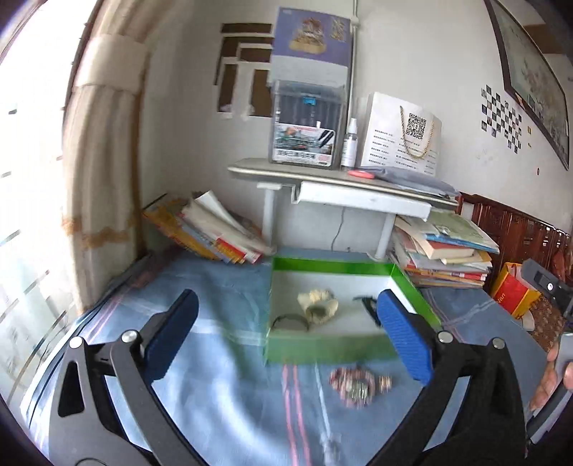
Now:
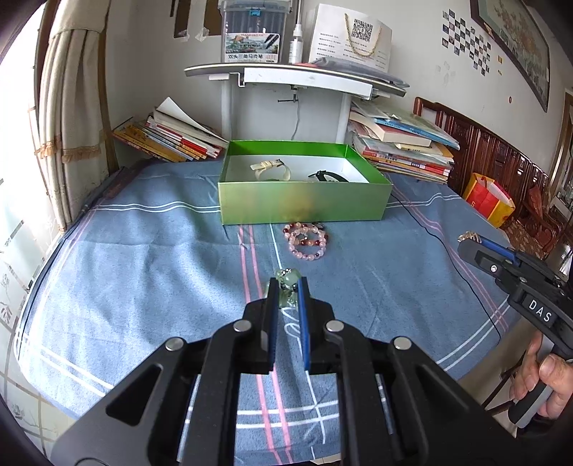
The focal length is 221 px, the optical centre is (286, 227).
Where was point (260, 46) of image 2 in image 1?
[313, 143]
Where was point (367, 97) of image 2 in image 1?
[425, 218]
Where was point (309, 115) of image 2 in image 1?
[354, 218]
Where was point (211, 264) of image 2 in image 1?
[255, 412]
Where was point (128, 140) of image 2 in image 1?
[159, 226]
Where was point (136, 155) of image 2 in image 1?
[166, 239]
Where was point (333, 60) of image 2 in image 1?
[391, 169]
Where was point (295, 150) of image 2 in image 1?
[342, 270]
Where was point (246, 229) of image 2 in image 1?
[290, 369]
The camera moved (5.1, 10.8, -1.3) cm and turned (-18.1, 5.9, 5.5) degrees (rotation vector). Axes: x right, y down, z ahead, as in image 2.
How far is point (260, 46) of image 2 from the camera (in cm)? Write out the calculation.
Same point in image 1: (313, 143)
Lens distortion: too large to triangulate
Estimated depth: about 36.9 cm
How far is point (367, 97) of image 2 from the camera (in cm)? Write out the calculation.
Same point in image 1: (425, 218)
Lens distortion: too large to triangulate
Estimated depth: about 36.6 cm
